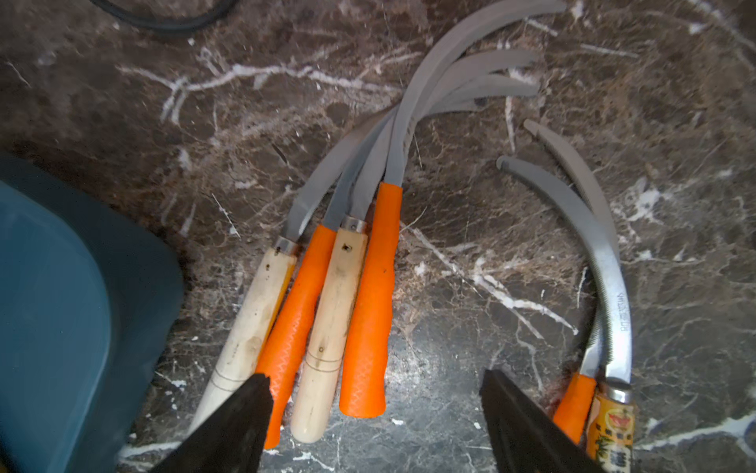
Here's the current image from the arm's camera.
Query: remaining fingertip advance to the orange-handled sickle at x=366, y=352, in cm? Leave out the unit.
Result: 6.0
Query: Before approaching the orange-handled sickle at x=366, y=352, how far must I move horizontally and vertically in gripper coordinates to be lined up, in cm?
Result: 0.8 left, then 5.3 down
